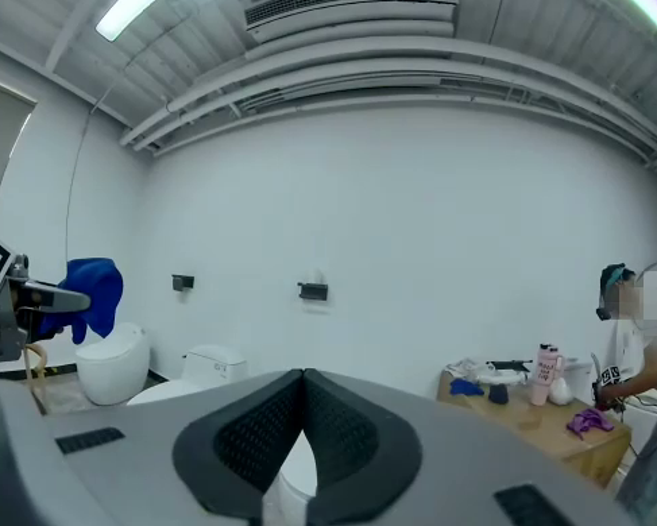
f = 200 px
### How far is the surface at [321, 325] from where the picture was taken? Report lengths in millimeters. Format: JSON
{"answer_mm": 1202}

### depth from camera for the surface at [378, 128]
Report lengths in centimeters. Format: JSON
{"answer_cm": 132.5}

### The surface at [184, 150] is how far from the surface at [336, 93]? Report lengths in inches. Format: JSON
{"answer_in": 63.8}

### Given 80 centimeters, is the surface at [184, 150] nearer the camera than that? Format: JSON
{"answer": false}

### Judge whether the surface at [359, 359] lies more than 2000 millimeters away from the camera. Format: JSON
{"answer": false}

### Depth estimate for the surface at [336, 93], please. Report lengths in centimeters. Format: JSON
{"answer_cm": 139.5}

